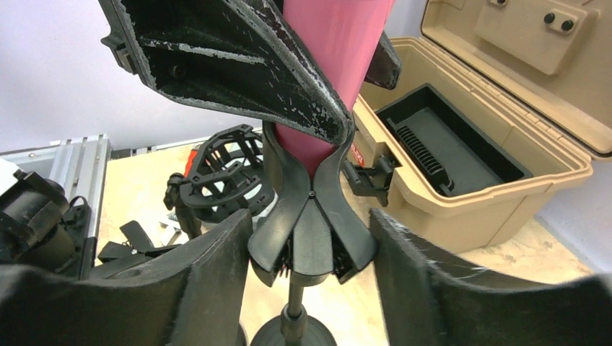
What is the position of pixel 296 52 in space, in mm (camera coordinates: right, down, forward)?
(-5, -39, 98)

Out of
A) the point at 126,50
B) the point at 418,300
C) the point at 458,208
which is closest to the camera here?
the point at 418,300

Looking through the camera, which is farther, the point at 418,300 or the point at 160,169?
the point at 160,169

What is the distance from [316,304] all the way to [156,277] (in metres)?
0.39

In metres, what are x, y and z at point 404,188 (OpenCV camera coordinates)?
(0.104, 0.013, 0.354)

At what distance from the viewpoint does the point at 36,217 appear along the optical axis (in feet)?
1.17

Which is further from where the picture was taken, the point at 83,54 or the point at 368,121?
the point at 83,54

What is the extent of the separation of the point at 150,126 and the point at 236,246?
2.155 ft

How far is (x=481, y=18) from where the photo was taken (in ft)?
1.73

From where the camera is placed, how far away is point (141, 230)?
0.763ft

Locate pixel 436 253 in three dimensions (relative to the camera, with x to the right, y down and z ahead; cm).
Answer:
(3.6, 2.2, 9.0)

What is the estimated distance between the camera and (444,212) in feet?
1.10

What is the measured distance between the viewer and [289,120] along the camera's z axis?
0.391 feet

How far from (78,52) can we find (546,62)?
748 millimetres

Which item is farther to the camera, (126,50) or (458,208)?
(458,208)

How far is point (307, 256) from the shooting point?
0.12m

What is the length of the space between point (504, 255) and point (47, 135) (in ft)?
2.86

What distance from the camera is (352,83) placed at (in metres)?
0.12

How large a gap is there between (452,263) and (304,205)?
0.07 m

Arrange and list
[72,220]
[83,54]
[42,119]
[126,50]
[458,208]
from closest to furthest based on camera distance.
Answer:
[126,50], [458,208], [72,220], [83,54], [42,119]

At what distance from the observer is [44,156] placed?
2.000 feet

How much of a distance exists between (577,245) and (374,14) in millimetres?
608

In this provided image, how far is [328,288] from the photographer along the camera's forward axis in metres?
0.44
